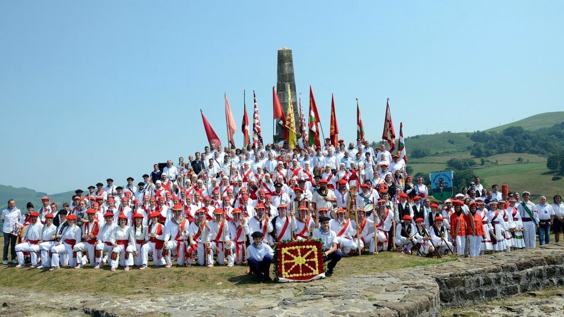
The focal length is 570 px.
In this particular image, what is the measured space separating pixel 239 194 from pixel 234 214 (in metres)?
2.39

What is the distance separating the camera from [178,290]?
38.5 feet

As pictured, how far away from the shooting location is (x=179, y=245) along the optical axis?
14.1 m

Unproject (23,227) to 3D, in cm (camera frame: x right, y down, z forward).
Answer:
(-738, 197, 1627)

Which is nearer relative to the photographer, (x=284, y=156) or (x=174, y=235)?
(x=174, y=235)

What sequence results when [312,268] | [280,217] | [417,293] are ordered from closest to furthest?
[417,293], [312,268], [280,217]

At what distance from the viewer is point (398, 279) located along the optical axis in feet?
36.1

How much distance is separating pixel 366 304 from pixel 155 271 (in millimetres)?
6180

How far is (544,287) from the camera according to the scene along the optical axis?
13.1 metres

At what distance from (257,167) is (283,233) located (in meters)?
6.32

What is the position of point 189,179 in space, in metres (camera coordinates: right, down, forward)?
(-3.14, 0.72, 19.25)

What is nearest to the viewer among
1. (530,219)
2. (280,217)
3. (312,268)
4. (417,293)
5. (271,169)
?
(417,293)

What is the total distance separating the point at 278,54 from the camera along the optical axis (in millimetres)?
27859

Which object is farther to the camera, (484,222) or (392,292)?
(484,222)

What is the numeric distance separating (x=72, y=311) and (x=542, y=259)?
1024 cm

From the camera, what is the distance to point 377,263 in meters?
13.2

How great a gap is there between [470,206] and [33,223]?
1193 centimetres

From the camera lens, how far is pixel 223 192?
61.8 ft

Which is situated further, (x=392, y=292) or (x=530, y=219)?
(x=530, y=219)

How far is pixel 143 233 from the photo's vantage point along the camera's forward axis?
47.1 ft

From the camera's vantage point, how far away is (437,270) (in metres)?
11.8

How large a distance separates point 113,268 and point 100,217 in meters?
1.96

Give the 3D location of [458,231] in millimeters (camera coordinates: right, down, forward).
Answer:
(4693, 1944, 15094)
